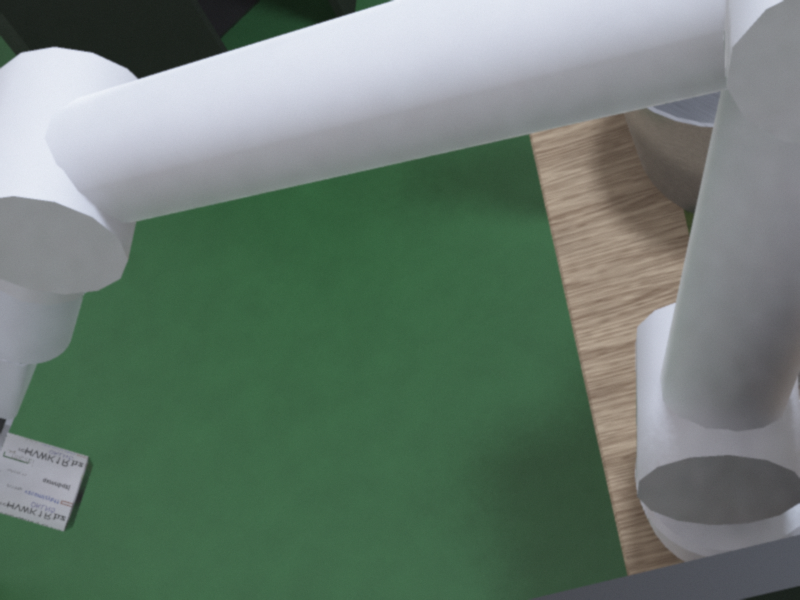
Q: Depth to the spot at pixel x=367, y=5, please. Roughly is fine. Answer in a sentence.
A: The spot at pixel x=367, y=5 is at a depth of 247 cm.
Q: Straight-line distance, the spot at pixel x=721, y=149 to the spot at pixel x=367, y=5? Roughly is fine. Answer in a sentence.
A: The real-world distance between the spot at pixel x=721, y=149 and the spot at pixel x=367, y=5 is approximately 193 cm.
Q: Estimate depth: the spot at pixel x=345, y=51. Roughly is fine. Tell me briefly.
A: The depth of the spot at pixel x=345, y=51 is 63 cm.
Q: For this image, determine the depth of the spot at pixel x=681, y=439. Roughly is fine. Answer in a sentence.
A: The camera is separated from the spot at pixel x=681, y=439 by 78 cm.
